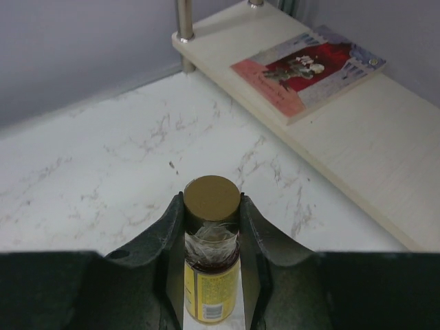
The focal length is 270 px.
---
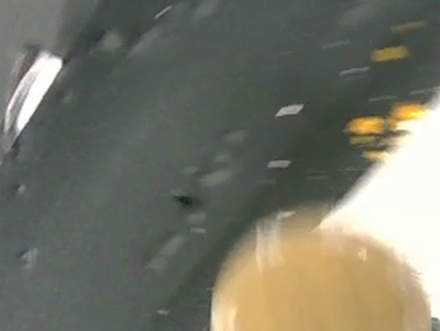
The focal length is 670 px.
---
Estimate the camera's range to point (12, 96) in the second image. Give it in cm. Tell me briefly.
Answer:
Estimated at 17.7 centimetres.
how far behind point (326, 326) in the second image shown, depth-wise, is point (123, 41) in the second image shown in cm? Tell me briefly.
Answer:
About 6.5 centimetres.
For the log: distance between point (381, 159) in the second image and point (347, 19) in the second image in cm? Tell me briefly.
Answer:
4.1 centimetres or so.
